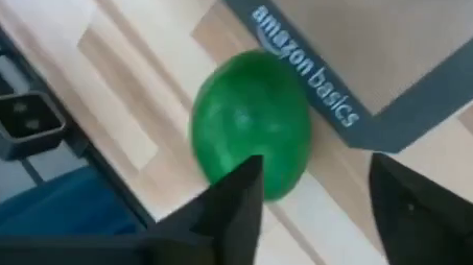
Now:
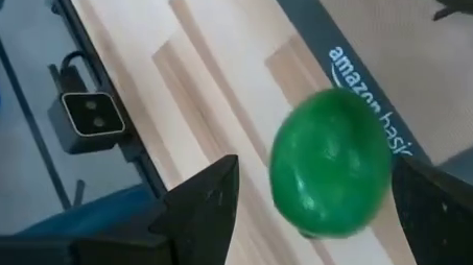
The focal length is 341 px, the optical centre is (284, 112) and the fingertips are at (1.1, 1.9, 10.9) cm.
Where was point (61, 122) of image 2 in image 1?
out of view
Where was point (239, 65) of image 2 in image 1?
[166, 40]
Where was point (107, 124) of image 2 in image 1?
[42, 124]
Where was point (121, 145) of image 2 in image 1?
[68, 141]
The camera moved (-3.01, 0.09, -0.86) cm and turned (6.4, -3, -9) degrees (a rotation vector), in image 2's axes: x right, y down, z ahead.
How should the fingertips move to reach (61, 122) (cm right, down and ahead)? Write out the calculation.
Same point in image 1: out of view, so can't triangulate
Depth by eye ~ 27.1 cm
Right of the camera ~ -18.0 cm
Down from the camera ~ 0.8 cm
Offset = (right, down, depth) - fingertips = (-18.0, 0.8, 27.1) - (1.1, 1.9, 10.9) = (-19.1, -1.1, 16.2) cm
Between the fingers? no
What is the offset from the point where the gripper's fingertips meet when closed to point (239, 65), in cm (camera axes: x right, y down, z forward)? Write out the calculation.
Same point in image 1: (166, 40)
Lens distortion: small
With the camera's turn undone = (166, 40) rotated by (-6.4, 3, 9) degrees = (197, 64)
Shift in x = 197 - 239 = -42 px
Pixels from centre = 197 - 284 = -87 px
Depth = (focal length * move right - pixels from centre * move ahead) / shift = (341 * (-3.01) - (-87) * (-0.86)) / (-42) = (-1026.41 - 74.82) / (-42) = -1101.23 / (-42) = 26.2 cm
Right of the camera = (x - centre x) * depth / focal length = (239 - 284) * 26.2 / 341 = -3.5 cm
Down from the camera = (y - centre y) * depth / focal length = (65 - 112) * 26.2 / 341 = -3.6 cm
Offset = (right, down, depth) - fingertips = (-3.5, -3.6, 26.2) - (1.1, 1.9, 10.9) = (-4.6, -5.5, 15.3) cm
Between the fingers? no
